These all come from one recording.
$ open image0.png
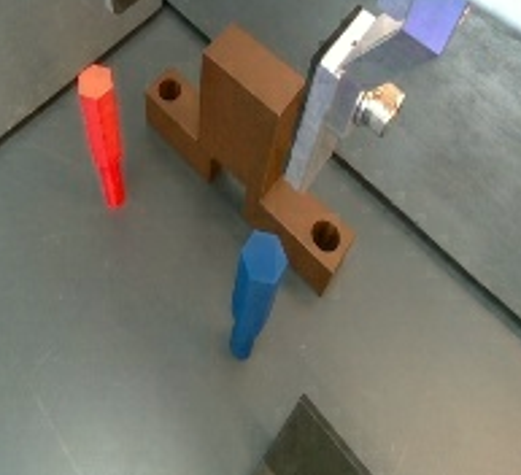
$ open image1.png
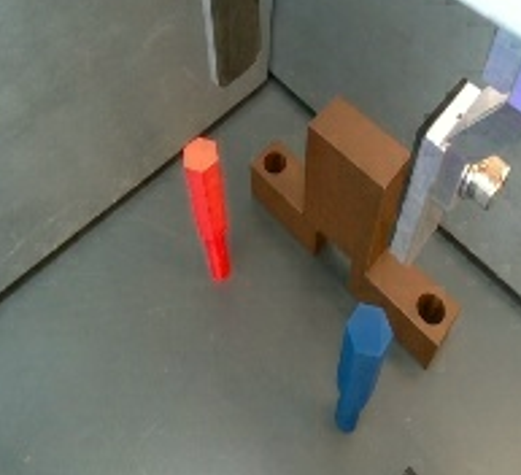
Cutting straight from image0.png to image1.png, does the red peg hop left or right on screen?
right
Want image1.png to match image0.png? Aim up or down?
down
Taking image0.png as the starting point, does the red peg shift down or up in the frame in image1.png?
down
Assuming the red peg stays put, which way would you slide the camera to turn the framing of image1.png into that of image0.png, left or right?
right
